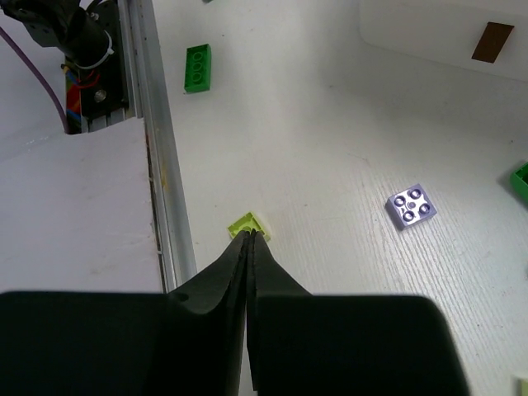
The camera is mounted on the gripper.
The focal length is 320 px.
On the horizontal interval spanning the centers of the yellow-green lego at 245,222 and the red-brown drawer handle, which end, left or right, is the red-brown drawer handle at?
Right.
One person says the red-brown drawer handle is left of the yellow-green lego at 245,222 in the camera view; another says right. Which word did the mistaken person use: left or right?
Left.
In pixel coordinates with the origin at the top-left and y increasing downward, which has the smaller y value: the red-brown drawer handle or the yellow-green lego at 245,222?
The red-brown drawer handle.
